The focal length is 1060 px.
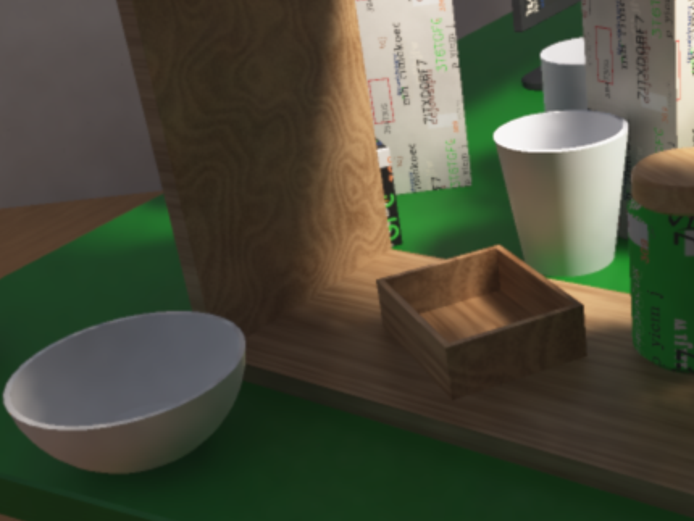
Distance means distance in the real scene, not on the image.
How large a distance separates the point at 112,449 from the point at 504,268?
0.813 ft

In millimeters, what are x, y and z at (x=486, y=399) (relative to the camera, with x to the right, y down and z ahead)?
(70, 70, 531)

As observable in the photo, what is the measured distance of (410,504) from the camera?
48.1 cm

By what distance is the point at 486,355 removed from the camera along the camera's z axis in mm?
533

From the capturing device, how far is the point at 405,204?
84.3 cm

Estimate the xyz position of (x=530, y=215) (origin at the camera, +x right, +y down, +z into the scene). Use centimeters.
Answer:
(11.5, -2.9, 66.5)

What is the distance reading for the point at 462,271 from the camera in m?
0.625

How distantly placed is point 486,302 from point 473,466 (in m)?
0.147

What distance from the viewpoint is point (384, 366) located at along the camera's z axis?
579mm

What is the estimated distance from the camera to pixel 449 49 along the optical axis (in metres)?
0.817

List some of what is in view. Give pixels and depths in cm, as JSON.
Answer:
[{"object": "tray", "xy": [475, 308], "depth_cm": 62.0}]

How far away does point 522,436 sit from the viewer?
0.495 meters

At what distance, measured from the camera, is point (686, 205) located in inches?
19.00
